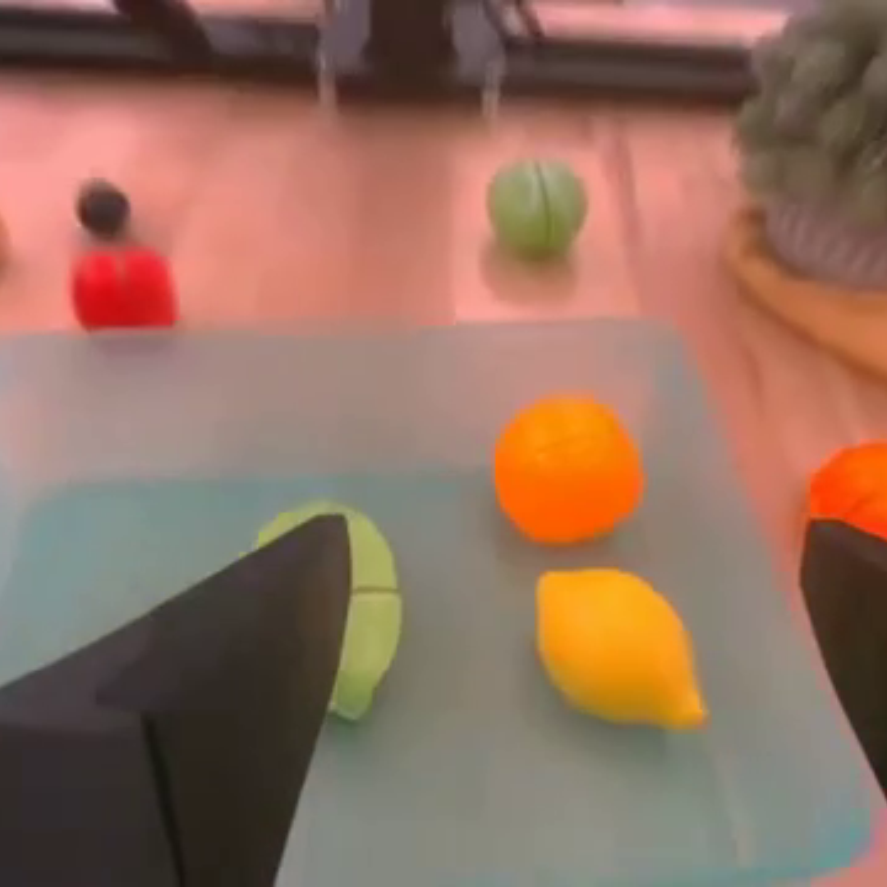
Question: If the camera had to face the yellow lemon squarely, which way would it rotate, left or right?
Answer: Right.

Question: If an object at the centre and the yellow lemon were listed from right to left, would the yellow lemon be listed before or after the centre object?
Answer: Before.

